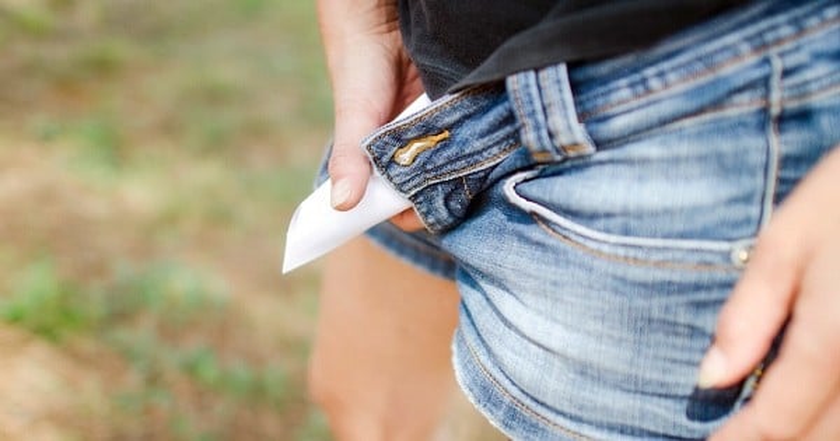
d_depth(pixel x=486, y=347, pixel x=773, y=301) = 12.9 centimetres
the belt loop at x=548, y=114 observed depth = 80.8 centimetres
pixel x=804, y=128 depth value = 76.8 centimetres
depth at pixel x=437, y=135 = 87.8 centimetres
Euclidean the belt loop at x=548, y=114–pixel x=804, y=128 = 13.1 centimetres
